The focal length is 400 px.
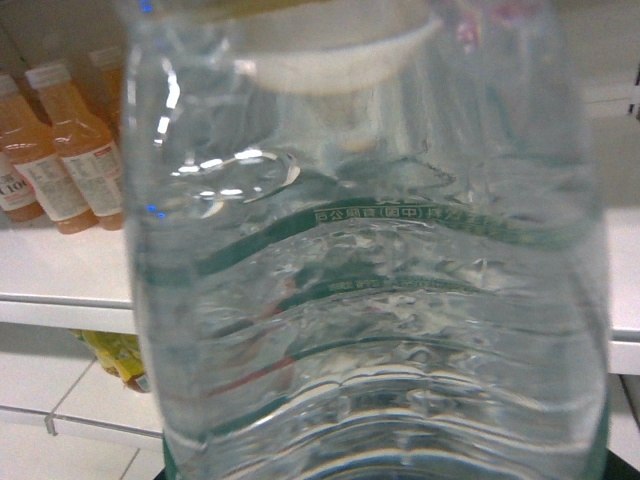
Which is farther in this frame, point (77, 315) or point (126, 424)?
point (126, 424)

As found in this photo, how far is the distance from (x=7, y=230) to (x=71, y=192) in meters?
0.175

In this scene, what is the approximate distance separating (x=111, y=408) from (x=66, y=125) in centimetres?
47.2

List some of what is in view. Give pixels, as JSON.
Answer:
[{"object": "white shelf", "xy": [59, 274]}]

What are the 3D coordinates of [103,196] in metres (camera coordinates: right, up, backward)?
(-0.277, 0.066, -0.488)

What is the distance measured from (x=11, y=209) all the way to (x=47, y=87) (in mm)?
239

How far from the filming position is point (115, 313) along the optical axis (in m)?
0.390

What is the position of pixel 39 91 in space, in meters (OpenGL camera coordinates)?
(-0.338, 0.186, -0.462)

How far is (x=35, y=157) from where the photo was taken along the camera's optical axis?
0.491 m

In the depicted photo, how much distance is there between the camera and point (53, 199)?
51.6 cm

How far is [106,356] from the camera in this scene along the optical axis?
61.3cm

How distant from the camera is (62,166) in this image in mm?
510

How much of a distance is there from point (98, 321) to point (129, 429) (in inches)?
12.97

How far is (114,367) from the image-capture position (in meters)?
0.637

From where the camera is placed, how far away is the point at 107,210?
0.497 metres

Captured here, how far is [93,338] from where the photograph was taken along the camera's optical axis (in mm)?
588

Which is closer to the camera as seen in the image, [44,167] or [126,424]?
[44,167]
